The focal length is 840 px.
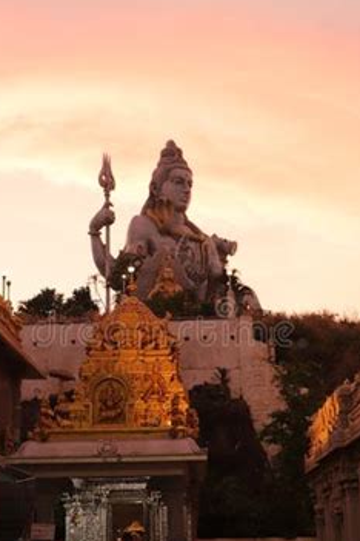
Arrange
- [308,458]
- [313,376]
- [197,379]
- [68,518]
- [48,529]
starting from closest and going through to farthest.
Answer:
[48,529], [68,518], [308,458], [313,376], [197,379]

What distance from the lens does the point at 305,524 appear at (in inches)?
1306

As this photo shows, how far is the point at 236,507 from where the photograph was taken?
34684 millimetres

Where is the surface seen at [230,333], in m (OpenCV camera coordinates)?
(3.08, 3.92, 51.90)

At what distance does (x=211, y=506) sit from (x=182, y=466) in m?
18.4

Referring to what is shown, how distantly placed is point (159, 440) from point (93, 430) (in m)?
1.53

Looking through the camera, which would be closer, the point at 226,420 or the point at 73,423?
the point at 73,423

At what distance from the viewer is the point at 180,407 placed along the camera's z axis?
19.3 meters

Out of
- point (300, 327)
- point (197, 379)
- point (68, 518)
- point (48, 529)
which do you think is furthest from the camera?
point (300, 327)

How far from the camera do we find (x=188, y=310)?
5661 cm

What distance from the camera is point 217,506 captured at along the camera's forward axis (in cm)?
3536

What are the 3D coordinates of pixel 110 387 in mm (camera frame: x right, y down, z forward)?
(-1638, 2744, 19600)

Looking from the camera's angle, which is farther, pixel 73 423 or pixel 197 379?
pixel 197 379

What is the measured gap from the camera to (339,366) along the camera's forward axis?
193 ft

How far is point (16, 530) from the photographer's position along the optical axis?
2718 centimetres

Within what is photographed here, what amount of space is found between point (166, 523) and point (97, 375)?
12.8 feet

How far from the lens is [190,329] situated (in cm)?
5226

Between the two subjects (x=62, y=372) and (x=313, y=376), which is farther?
(x=62, y=372)

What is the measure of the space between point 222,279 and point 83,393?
47699mm

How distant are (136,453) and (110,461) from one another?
23.1 inches

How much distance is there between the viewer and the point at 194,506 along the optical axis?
2371 centimetres

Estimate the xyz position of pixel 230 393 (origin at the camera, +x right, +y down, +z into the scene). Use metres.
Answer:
(2.88, 7.13, 48.42)

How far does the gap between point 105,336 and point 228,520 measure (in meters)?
16.9
